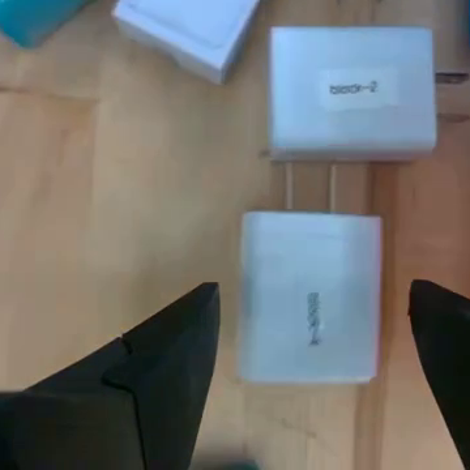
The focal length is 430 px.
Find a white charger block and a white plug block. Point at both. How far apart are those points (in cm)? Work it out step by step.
White charger block: pixel (354, 110), depth ~ 11.9 cm
White plug block: pixel (195, 28), depth ~ 12.3 cm
Gap in the image plane ~ 5.2 cm
Depth gap = 12.3 - 11.9 = 0.4 cm
Straight-line distance = sqrt(gap in the image plane**2 + depth gap**2) = sqrt(5.2**2 + 0.4**2) = 5.2 cm
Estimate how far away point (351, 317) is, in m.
0.113
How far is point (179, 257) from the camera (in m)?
0.136
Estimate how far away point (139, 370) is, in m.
0.063
